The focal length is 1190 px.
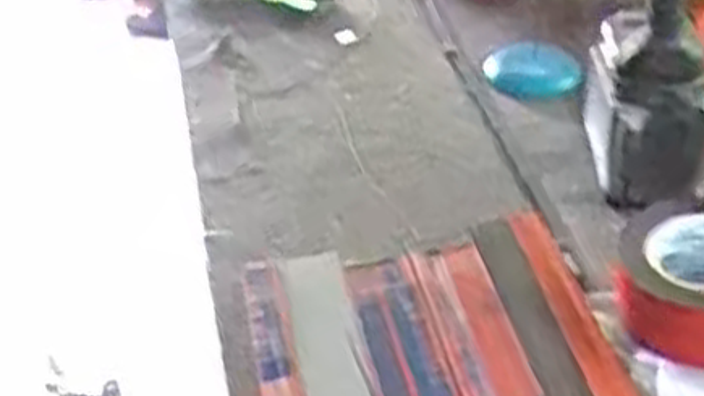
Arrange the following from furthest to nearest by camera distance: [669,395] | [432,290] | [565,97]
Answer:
[565,97]
[432,290]
[669,395]

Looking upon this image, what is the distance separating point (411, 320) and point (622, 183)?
20.9 centimetres

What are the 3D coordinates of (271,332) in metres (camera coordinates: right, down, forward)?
(-0.053, 0.088, 0.784)

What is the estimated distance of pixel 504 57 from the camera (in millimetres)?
1096

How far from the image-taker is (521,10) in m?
1.168

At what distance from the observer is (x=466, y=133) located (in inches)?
41.36

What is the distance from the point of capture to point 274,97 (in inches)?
43.62

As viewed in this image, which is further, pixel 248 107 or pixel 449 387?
pixel 248 107

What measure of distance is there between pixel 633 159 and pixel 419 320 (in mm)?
216

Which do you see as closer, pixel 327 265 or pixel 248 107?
pixel 327 265

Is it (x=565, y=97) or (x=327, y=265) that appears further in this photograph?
(x=565, y=97)

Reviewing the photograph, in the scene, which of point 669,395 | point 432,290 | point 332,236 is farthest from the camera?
point 332,236

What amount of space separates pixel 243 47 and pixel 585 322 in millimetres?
551

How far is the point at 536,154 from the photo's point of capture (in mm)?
1042

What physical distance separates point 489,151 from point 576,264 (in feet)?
0.566

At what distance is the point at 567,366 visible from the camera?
0.728m

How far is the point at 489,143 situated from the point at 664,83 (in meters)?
0.207

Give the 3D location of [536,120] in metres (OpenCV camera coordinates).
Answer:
(0.166, -0.070, 1.067)

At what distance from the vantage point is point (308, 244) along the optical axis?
89.1 centimetres

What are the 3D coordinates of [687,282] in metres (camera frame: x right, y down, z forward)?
(0.221, 0.056, 0.781)

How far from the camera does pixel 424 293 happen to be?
81.4 cm

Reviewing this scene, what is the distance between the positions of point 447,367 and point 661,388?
0.435 feet

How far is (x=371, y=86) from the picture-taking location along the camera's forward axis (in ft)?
3.838
